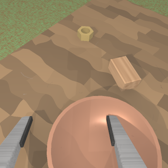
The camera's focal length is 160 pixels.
(1) Would moving the gripper 0.8 in in its pointing direction leave it still before the block? Reply YES or NO.
Solution: YES
(2) Determine the left-right offset of the block from the fingertips. Answer in inches. Count right as positive.
Solution: 2.2
(3) Do you need to move left to be aligned with the nut? Reply YES or NO.
Solution: NO
(4) Along the gripper's pointing direction, would the nut lie beyond a 2 in advance? Reply YES or NO.
Solution: YES
(5) In the picture from the camera on the wrist, what's the up/down difference between the block and the gripper's direction line (inches)? Use signs: + is up.
Solution: 0.9
(6) Tell me whether the hand should shift up or down, as the wrist camera sees it, to point at the nut.
Solution: up
